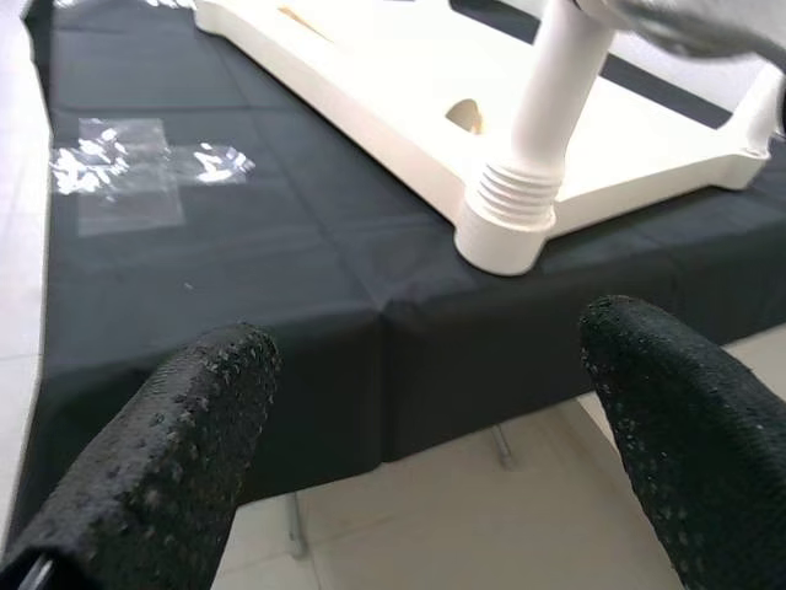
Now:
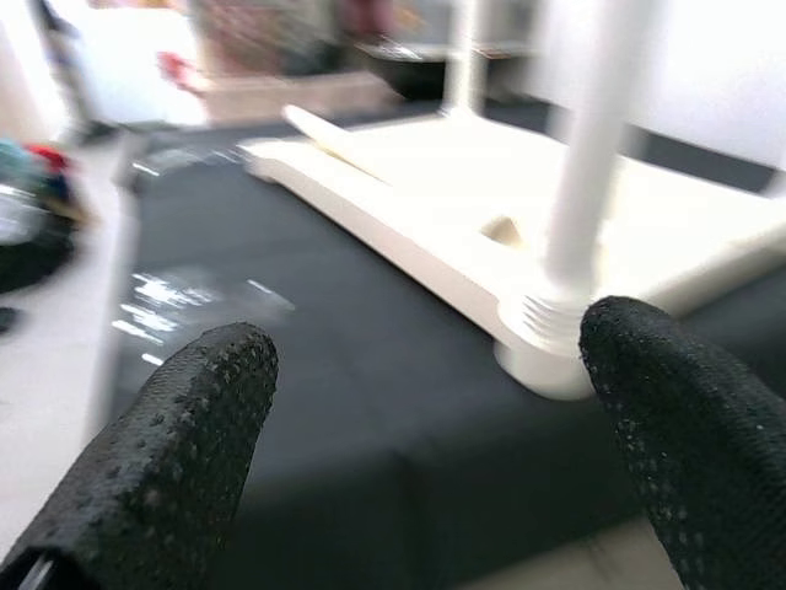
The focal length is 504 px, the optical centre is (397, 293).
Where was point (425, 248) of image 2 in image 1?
[383, 127]
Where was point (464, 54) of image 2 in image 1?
out of view
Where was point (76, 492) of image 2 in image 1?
on the gripper
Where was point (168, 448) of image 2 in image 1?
on the gripper
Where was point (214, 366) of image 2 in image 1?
on the gripper
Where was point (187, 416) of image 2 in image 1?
on the gripper
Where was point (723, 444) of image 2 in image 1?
on the gripper
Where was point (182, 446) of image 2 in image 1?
on the gripper
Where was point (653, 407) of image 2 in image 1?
on the gripper
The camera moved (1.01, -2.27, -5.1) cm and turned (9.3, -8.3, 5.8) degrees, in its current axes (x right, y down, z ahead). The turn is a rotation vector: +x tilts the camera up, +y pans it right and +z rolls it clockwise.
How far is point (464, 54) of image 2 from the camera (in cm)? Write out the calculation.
In image 1: out of view, so can't triangulate
Depth ≈ 78.4 cm
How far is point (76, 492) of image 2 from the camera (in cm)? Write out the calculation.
In image 1: it moves with the camera, so can't triangulate
Depth ≈ 5.5 cm
